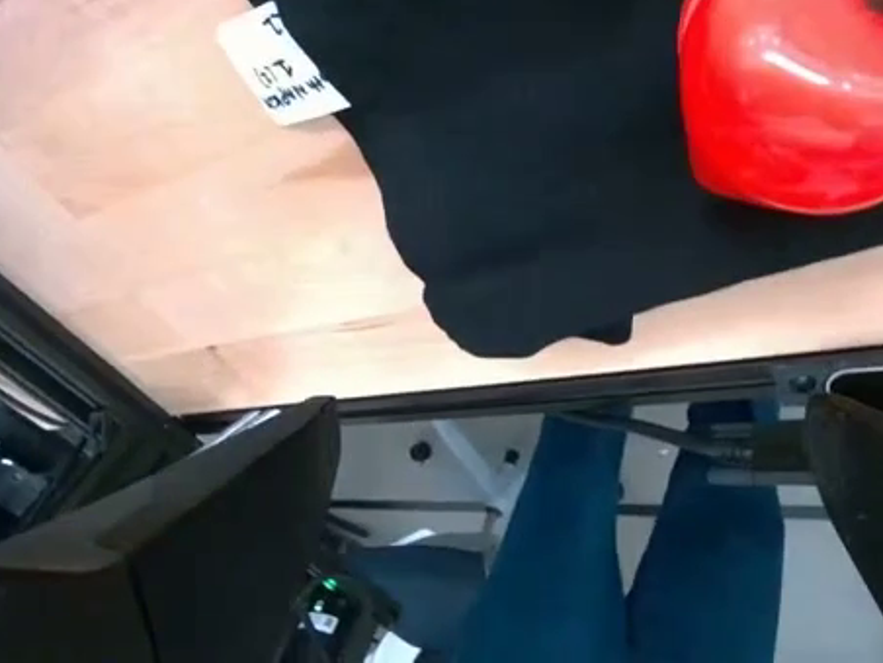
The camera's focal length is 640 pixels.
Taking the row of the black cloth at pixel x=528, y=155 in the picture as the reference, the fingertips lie below it.
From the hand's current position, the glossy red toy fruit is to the right.
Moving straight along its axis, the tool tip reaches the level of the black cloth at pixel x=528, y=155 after 8.5 centimetres.
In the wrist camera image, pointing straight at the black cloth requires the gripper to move up.
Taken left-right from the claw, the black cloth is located 0.8 centimetres to the left.
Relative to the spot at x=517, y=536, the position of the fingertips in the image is higher.
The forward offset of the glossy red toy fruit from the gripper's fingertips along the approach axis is 1.7 centimetres.
